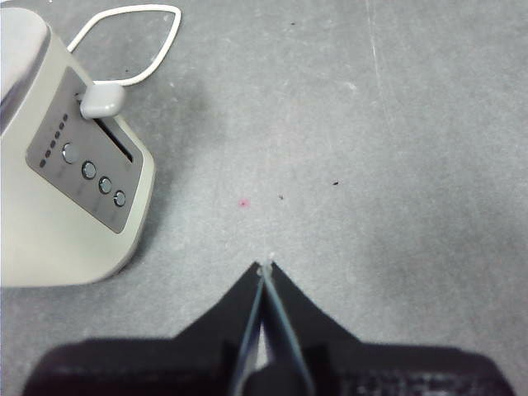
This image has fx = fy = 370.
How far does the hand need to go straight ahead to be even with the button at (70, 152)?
Still 13.2 centimeters.
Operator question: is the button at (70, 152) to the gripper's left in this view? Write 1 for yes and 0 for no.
1
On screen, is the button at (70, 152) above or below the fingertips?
In the picture, the button at (70, 152) is above the fingertips.
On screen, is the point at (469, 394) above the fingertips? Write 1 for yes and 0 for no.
0.
